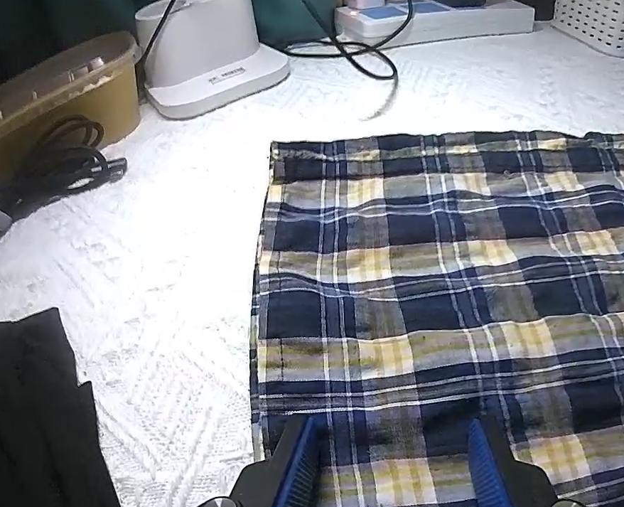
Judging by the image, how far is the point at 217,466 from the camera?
12.8cm

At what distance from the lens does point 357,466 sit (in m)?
0.115

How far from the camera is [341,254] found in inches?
6.74

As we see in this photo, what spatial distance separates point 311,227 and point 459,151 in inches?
3.32

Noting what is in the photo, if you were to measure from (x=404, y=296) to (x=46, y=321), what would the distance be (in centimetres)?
16.1

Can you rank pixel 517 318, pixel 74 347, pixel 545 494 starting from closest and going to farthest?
pixel 545 494
pixel 517 318
pixel 74 347

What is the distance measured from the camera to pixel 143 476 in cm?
12.7

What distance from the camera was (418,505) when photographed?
10.5 centimetres

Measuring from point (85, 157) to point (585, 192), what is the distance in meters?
0.286

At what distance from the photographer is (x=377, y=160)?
20.4 centimetres

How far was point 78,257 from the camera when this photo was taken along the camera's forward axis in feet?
0.676

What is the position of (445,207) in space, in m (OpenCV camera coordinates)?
(0.056, -0.020, 0.181)

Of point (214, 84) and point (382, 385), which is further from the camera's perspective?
point (214, 84)

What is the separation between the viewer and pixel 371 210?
186mm

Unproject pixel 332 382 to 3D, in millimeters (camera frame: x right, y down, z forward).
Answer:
(6, 41, 135)

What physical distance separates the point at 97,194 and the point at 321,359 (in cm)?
18.4

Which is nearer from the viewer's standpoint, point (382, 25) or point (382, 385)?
point (382, 385)

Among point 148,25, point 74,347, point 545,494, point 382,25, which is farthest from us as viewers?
point 382,25

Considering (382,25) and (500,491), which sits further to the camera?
(382,25)

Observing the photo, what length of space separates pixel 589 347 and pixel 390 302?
7.3 centimetres

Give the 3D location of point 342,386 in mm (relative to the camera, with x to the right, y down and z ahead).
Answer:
(9, 42, 133)

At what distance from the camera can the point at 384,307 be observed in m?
0.152

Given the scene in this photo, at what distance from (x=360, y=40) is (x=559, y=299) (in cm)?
28.4
